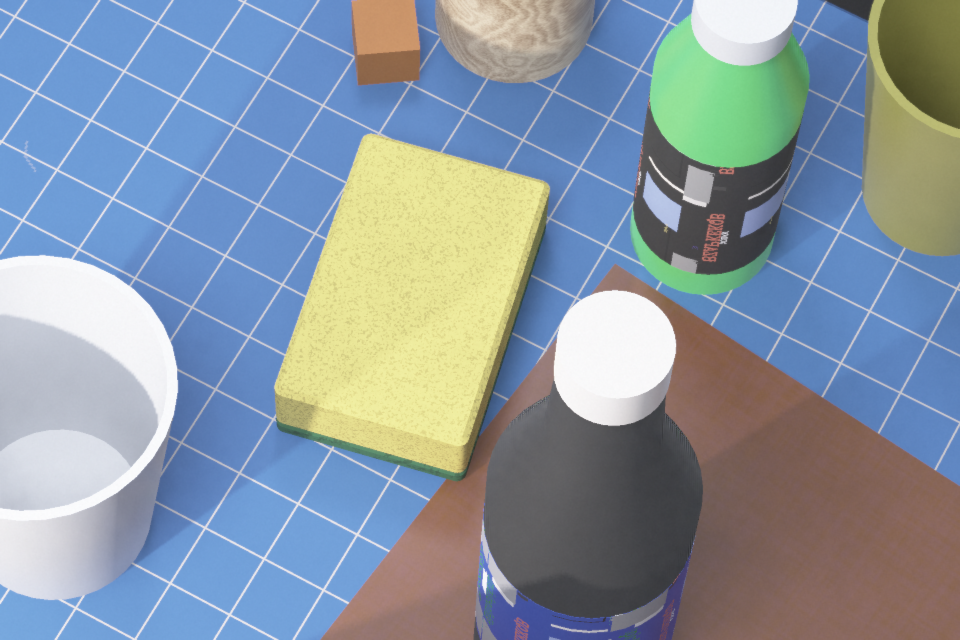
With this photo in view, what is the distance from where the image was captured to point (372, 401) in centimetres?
110.3

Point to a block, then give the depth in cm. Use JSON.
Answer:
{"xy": [385, 41], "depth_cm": 117.1}

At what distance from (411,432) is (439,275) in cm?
5.4

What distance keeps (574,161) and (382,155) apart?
0.073 m

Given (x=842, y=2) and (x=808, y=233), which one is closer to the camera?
(x=808, y=233)

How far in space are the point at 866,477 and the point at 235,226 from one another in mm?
221

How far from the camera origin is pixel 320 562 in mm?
1113

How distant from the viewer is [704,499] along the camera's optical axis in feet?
3.694

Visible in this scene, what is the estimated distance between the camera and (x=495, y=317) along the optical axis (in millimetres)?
1116

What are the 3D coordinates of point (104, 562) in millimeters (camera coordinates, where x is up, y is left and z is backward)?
(-74, 115, -1081)

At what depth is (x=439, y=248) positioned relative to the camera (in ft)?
3.695

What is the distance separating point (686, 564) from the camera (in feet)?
3.265

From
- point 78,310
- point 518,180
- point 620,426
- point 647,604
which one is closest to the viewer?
point 620,426

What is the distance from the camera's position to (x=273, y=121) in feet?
3.871

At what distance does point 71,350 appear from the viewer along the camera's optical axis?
3.561 feet

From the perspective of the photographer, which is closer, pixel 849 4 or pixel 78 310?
pixel 78 310

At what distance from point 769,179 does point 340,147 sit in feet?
0.523

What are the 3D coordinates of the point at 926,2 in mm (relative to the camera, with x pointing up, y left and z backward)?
(100, -141, -1120)
